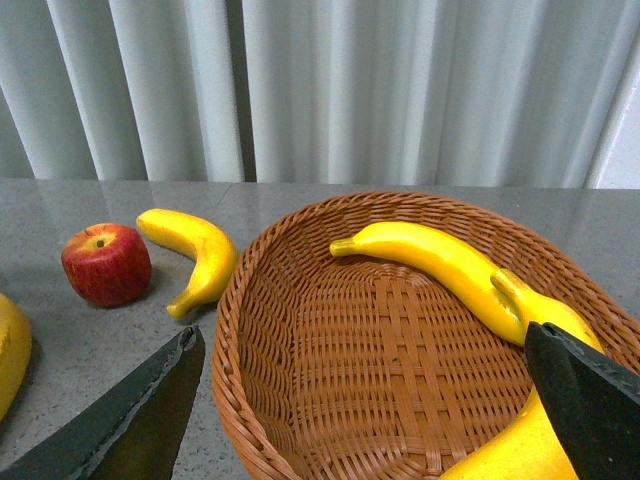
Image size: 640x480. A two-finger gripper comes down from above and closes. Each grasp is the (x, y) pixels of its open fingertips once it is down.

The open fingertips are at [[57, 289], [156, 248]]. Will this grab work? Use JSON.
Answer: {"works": true}

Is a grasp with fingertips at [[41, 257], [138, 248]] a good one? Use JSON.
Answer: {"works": false, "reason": "finger_hits_object"}

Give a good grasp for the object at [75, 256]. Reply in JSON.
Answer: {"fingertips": [[52, 281], [160, 253]]}

